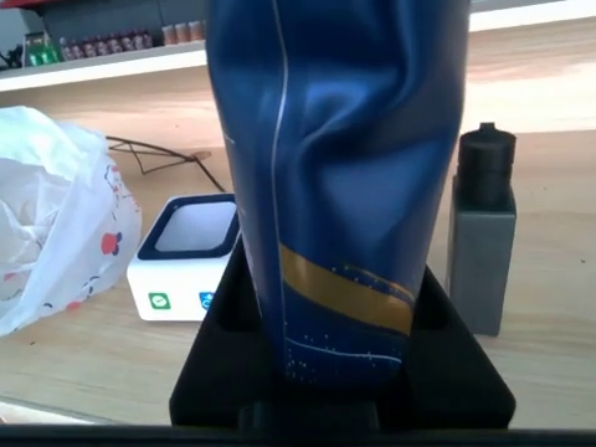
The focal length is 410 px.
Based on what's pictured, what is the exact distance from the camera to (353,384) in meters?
0.069

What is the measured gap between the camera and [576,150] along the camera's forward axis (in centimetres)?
48.7

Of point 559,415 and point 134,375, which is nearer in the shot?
point 559,415

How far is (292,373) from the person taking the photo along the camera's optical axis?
0.223ft

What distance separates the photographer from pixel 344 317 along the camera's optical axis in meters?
0.062

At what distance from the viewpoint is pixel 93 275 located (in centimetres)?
38.4

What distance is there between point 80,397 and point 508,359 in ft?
1.013

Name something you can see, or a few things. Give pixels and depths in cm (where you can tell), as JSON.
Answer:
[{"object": "bottle", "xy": [483, 236], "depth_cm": 22.9}, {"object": "squeeze tube", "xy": [342, 186]}, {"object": "scanner", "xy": [185, 260], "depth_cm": 31.2}]

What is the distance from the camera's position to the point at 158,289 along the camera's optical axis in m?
0.315

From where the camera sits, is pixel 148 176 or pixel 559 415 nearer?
pixel 559 415

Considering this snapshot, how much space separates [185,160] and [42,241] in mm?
265

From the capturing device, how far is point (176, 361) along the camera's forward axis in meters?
0.312

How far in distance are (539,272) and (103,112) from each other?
75.7cm

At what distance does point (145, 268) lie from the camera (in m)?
0.316

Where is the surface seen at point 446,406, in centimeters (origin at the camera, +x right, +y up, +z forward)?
(2.4, -3.0, 6.5)

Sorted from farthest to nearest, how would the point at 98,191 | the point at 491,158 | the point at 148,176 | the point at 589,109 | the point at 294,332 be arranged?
the point at 148,176 → the point at 589,109 → the point at 98,191 → the point at 491,158 → the point at 294,332

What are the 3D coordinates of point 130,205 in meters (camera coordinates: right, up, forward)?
(-0.187, 0.020, 0.447)

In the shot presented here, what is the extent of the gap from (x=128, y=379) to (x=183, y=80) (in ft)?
1.705
